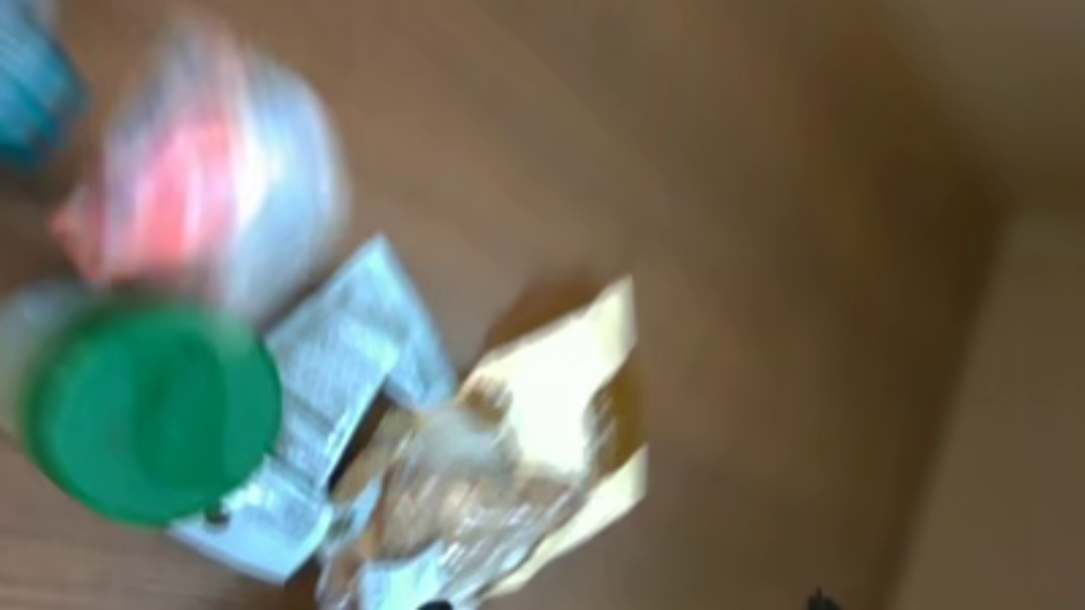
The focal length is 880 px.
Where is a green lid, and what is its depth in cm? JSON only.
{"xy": [153, 399], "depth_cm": 25.2}
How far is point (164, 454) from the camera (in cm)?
25.6
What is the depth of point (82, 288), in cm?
30.4
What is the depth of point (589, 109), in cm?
48.0
